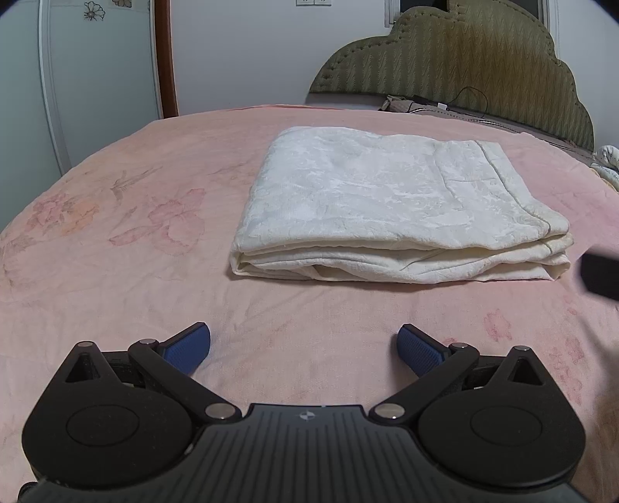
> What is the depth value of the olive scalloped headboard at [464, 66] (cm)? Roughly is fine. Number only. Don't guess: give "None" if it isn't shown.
114
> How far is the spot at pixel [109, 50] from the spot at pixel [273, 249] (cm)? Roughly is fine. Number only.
129
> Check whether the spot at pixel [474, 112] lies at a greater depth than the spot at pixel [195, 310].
yes
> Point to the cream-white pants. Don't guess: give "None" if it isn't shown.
[379, 205]
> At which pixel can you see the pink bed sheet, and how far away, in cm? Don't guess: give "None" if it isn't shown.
[116, 240], 22 centimeters
